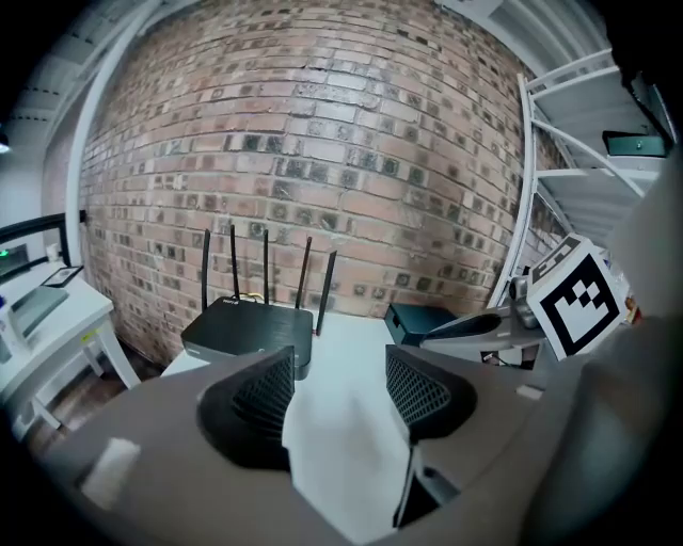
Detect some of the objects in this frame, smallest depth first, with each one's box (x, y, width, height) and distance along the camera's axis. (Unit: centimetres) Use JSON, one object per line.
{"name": "black wifi router", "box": [181, 225, 155, 155], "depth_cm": 28.0}
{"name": "dark teal box", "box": [384, 303, 73, 44], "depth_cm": 39.3}

